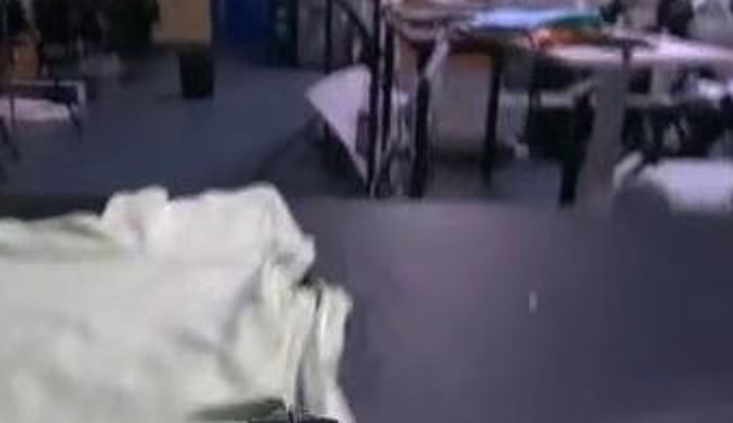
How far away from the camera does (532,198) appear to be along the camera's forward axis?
326.2 centimetres

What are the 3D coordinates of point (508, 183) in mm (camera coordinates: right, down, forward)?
(639, -124, 3464)

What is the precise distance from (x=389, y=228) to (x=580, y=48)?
117.2 centimetres

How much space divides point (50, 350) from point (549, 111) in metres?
3.87

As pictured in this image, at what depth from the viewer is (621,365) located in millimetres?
425

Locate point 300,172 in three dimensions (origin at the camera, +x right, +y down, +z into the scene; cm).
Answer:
(-33.9, -19.0, 354.9)

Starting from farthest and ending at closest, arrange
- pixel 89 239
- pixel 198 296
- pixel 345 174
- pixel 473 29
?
pixel 345 174 → pixel 473 29 → pixel 89 239 → pixel 198 296

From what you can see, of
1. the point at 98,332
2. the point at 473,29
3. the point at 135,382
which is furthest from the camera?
the point at 473,29

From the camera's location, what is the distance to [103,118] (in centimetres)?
458.2

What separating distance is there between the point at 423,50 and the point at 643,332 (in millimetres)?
1896

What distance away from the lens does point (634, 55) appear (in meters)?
1.53

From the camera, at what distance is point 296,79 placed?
5986 mm

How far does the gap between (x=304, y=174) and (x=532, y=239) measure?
295.7 cm

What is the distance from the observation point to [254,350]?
38.6 cm

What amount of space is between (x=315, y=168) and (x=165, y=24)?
4.46 meters

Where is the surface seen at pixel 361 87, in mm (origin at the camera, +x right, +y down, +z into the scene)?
(-42, -600, 3580)

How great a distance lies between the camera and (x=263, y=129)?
4.38 m

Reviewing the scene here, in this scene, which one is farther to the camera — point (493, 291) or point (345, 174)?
point (345, 174)

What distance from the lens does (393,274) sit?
1.731 ft

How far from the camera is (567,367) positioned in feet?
1.38

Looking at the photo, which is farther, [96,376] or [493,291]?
[493,291]

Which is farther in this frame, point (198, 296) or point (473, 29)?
point (473, 29)

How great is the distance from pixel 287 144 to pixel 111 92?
213.0 centimetres
